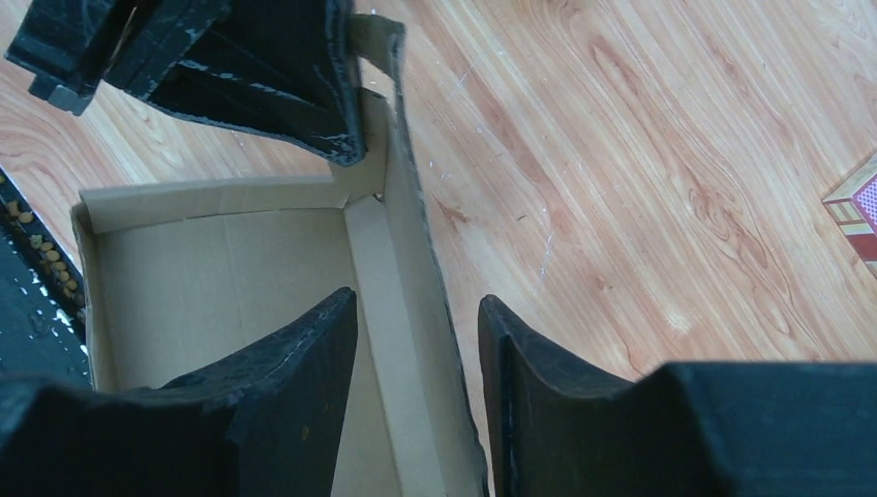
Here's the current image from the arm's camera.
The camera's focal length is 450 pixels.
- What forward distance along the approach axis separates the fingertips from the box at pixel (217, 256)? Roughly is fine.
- 8 cm
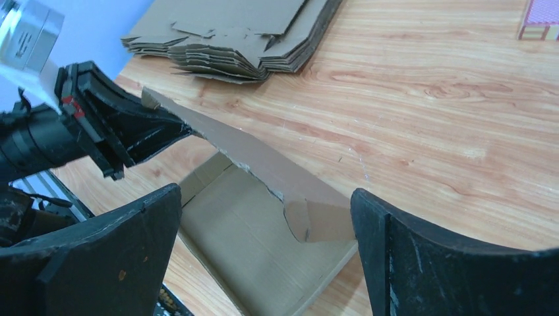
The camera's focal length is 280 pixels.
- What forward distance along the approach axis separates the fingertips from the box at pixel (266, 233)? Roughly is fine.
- 6 cm
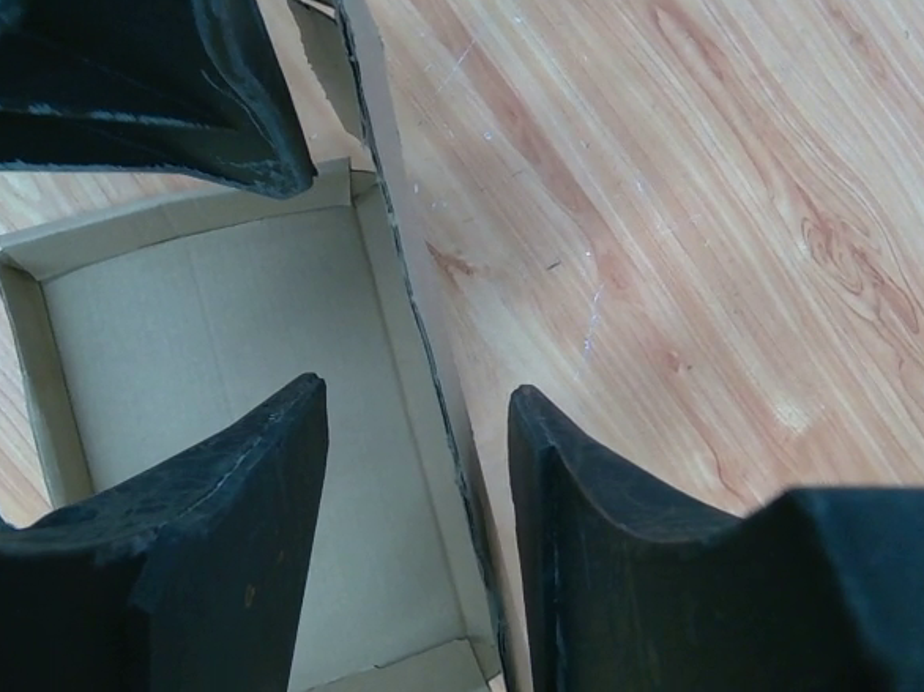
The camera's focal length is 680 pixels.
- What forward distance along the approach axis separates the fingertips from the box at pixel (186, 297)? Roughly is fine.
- 10 cm
